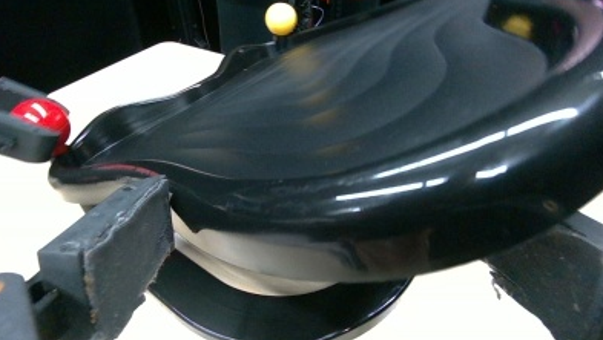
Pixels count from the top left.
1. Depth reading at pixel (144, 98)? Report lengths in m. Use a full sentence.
The camera sees pixel (144, 98) at a depth of 0.485 m.
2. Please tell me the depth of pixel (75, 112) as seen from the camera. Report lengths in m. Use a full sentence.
The distance between the lens and pixel (75, 112) is 0.457 m.
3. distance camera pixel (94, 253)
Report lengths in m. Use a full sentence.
The z-distance from the camera to pixel (94, 253) is 0.059 m.
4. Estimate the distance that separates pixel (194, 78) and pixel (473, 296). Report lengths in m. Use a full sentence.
The segment joining pixel (194, 78) and pixel (473, 296) has a length of 0.477 m.
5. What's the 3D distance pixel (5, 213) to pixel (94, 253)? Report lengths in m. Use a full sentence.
The vector from pixel (5, 213) to pixel (94, 253) has a length of 0.369 m.
